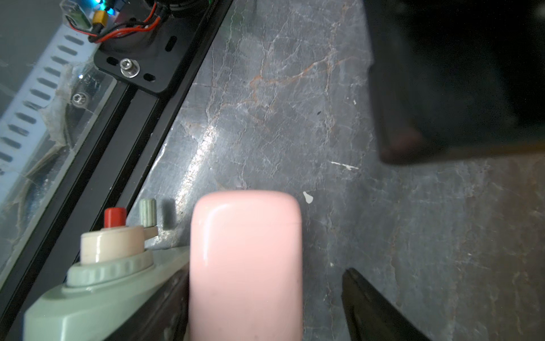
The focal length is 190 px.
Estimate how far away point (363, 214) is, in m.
0.169
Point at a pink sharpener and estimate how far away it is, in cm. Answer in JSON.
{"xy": [247, 236], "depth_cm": 8.5}
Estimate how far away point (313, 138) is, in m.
0.176
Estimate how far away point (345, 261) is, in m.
0.163
